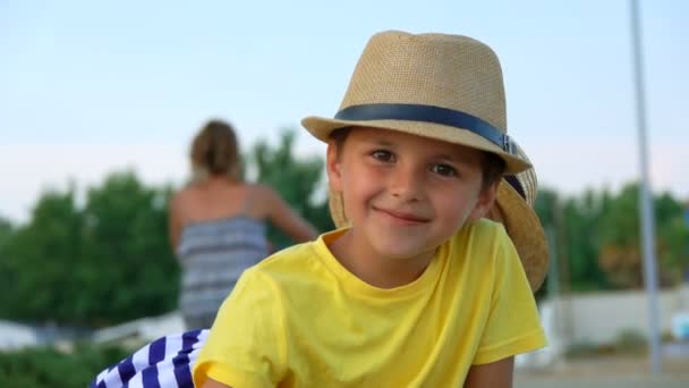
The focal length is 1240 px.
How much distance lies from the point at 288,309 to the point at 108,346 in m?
4.97

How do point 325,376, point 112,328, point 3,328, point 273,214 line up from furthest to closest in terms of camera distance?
point 112,328 → point 3,328 → point 273,214 → point 325,376

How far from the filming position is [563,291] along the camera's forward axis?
53.5m

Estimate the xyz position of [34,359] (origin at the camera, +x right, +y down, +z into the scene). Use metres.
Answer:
(-1.54, 0.82, 6.18)

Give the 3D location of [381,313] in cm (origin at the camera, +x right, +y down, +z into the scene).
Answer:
(7, 24, 251)

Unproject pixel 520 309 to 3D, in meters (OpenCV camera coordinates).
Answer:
(0.39, 0.25, 2.74)

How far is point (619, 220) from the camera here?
194 feet

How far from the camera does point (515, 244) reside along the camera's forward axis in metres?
3.11

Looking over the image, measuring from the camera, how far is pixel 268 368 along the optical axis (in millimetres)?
2264

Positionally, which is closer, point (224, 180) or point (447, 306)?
point (447, 306)

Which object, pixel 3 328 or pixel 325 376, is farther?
pixel 3 328

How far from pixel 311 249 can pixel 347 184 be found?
0.15 metres

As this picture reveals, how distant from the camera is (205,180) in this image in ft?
22.0

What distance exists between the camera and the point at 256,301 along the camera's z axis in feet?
7.66

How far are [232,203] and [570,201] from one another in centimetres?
6560

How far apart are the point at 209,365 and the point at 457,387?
1.88 ft

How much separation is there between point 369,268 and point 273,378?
1.20ft

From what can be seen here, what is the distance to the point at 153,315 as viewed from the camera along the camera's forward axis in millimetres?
59125

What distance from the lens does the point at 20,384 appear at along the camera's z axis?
559cm

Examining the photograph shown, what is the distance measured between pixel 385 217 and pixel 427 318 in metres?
0.25

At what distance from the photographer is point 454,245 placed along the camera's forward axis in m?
2.70

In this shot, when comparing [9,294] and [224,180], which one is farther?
[9,294]

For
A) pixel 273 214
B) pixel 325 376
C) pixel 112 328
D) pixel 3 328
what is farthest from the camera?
pixel 112 328
